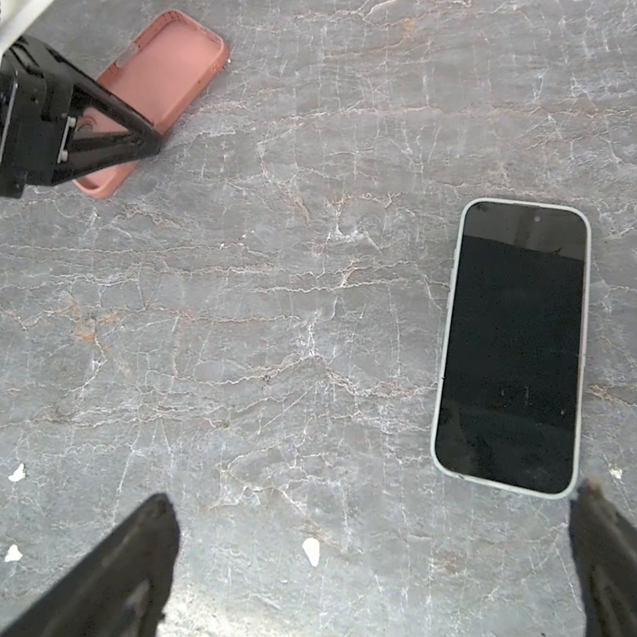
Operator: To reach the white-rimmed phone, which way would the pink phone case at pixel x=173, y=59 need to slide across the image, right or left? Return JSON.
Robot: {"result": "right"}
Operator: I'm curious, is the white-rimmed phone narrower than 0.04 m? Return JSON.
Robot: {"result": false}
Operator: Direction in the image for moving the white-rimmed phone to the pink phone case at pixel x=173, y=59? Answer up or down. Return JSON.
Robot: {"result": "up"}
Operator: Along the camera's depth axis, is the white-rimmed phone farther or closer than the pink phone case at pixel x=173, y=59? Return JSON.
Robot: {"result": "closer"}
